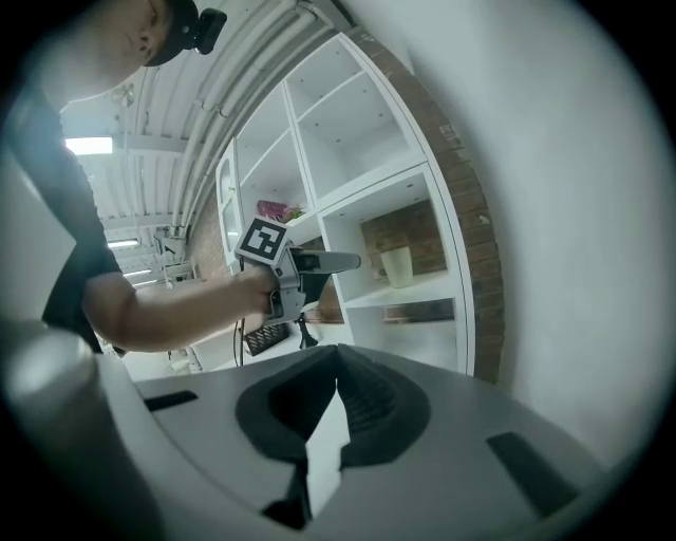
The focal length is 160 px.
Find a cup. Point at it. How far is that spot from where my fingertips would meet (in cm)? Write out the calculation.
Where the fingertips would meet: pixel (328, 342), depth ≈ 10.7 cm
Cup: pixel (397, 262), depth ≈ 37.0 cm
Ahead = object depth - fingertip depth = 37.0 - 10.7 = 26.3 cm
Right of the fingertips ≈ 15.1 cm
Down from the fingertips ≈ -6.6 cm
Straight-line distance = √(ahead² + right² + down²) = √(26.3² + 15.1² + (-6.6)²) = 31.0 cm
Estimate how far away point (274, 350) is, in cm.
75.9
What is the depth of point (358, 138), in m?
0.526
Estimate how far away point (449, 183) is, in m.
0.462
